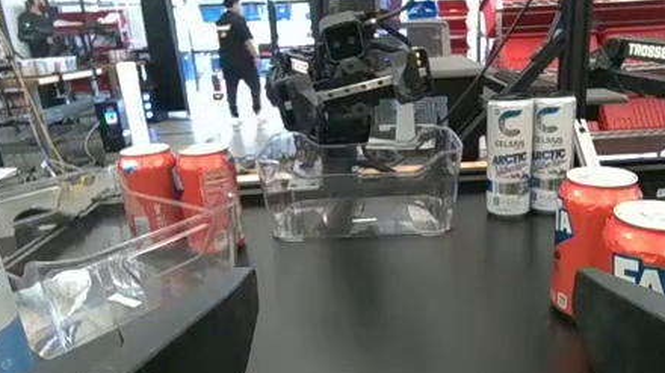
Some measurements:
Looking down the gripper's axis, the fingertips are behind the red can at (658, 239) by 172 millimetres.
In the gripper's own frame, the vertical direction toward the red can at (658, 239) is down.
